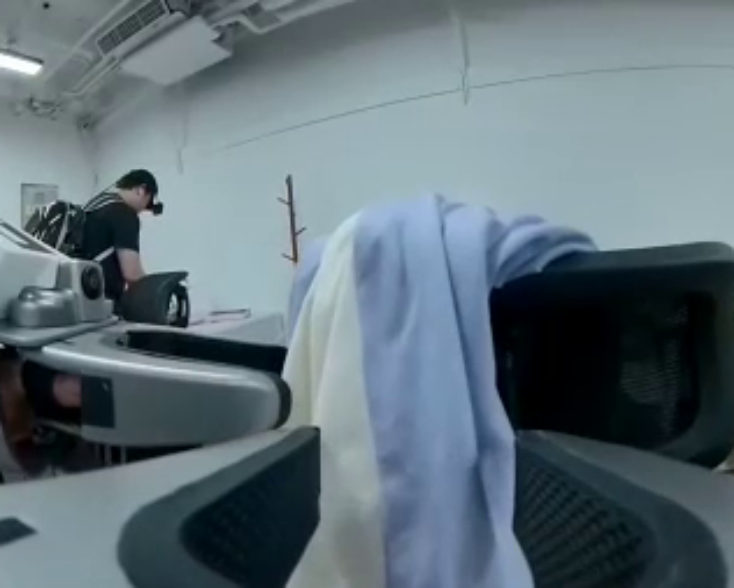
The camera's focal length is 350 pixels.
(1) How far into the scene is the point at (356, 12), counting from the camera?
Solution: 2.08 m.
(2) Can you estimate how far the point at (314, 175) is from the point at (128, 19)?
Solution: 1.79 m.
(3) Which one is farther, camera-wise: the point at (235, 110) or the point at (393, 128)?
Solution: The point at (235, 110).
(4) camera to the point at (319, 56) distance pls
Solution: 2.25 m.
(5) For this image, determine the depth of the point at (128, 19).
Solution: 1.83 m.
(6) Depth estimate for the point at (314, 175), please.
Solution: 2.38 m.
